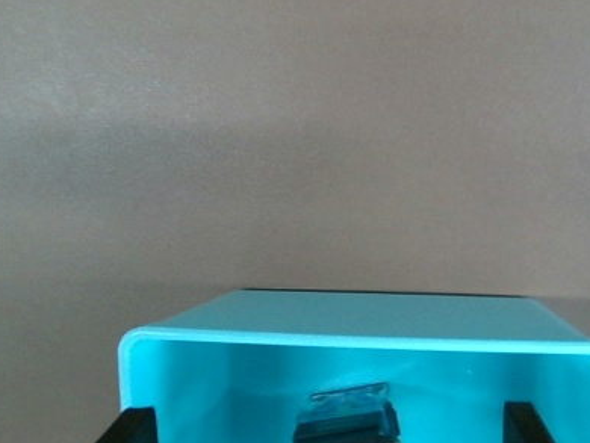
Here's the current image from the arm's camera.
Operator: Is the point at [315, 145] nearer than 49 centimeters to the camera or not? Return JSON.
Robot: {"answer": true}
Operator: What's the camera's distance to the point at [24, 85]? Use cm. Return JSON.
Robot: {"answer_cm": 25.1}
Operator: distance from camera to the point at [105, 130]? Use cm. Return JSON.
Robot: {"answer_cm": 24.7}
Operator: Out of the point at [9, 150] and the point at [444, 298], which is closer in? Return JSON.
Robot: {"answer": "point at [444, 298]"}
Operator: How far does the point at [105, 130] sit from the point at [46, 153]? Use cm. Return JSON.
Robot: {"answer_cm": 2.8}
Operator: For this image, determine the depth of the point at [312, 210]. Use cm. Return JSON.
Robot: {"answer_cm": 23.4}
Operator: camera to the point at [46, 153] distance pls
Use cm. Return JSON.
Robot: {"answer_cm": 25.3}
